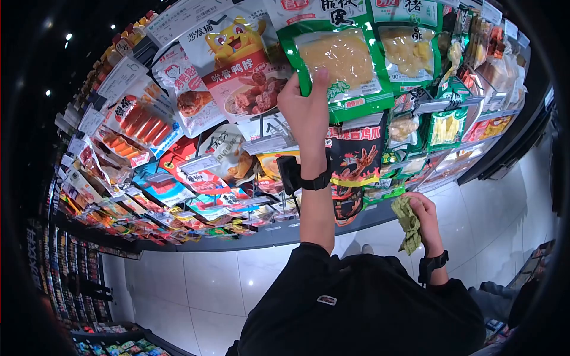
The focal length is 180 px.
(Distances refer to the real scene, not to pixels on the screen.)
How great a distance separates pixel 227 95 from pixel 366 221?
1.432 meters

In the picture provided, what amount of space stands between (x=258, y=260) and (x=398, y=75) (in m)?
1.794

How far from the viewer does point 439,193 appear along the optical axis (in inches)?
61.77

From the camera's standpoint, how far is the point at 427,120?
45.2cm

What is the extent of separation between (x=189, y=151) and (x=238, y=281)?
5.294 ft

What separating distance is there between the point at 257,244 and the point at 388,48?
1.639 metres

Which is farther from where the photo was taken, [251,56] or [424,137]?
[424,137]

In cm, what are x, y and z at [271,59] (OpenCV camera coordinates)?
(-3.5, -21.8, 30.9)

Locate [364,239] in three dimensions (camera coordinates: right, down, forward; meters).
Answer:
(0.674, 0.615, 1.464)

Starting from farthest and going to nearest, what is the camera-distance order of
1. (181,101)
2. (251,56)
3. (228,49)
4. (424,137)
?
(424,137)
(181,101)
(251,56)
(228,49)

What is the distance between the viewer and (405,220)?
0.366 m

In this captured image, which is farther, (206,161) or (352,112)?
(206,161)

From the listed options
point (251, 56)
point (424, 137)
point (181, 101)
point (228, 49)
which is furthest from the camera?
point (424, 137)

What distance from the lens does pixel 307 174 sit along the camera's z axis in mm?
288

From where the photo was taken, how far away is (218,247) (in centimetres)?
171.2

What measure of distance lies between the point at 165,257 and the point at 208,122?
2.483m

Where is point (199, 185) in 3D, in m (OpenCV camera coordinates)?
(-0.331, 0.056, 0.619)

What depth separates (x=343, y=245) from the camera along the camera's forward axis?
1.495 m

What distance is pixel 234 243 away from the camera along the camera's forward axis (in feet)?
5.387

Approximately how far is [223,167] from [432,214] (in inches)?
23.31

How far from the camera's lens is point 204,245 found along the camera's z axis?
1701mm

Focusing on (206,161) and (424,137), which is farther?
(424,137)

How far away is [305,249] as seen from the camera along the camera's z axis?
35.5 cm
